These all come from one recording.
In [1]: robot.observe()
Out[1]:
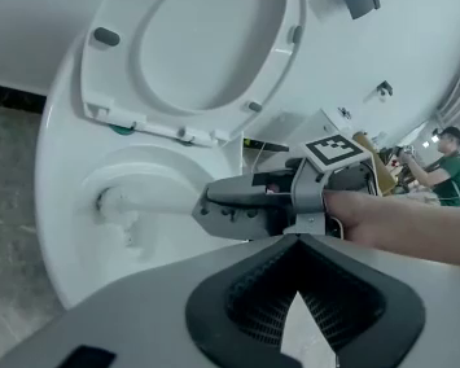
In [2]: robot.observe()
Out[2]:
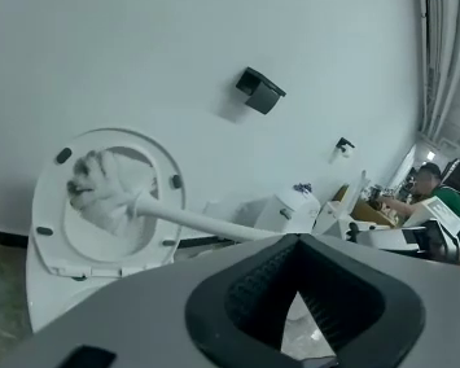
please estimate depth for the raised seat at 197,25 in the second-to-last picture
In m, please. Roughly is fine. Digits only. 0.28
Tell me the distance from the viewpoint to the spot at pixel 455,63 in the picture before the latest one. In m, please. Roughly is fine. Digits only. 1.07
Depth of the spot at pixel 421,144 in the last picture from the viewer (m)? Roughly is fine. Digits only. 3.53
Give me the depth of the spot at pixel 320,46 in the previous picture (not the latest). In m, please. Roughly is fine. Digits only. 0.69
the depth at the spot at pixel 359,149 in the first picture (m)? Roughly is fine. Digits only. 0.18
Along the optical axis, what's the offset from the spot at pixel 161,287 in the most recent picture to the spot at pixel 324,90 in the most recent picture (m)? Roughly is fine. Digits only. 0.91
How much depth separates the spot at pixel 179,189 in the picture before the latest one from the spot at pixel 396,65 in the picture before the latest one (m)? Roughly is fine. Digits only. 0.43
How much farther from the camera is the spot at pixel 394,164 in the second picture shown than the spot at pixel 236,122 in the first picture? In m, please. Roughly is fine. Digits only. 2.54
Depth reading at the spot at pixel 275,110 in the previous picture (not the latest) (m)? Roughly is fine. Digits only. 1.10
